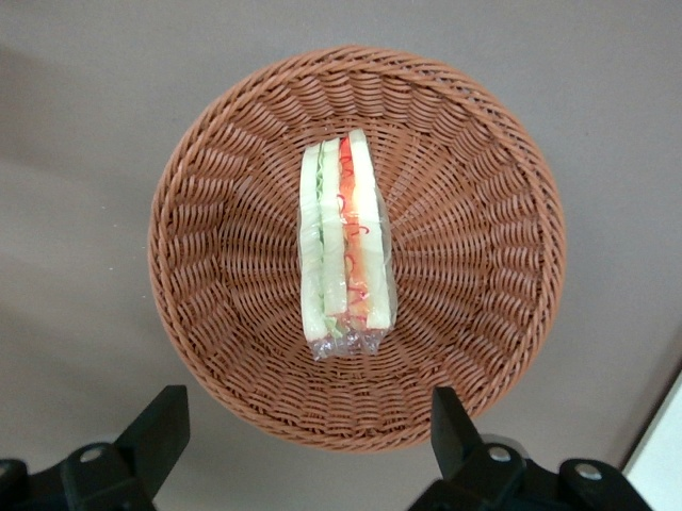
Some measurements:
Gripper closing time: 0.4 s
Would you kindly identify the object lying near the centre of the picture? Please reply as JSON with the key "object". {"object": "wrapped sandwich"}
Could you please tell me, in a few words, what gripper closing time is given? 0.4 s
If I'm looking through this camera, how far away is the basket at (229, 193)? 32 cm
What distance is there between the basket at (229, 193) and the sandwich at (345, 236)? 13 cm
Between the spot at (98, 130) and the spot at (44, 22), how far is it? 8 cm
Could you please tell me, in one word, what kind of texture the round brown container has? Woven
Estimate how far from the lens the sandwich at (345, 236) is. 24 cm
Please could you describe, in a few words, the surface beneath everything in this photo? A plain grey surface
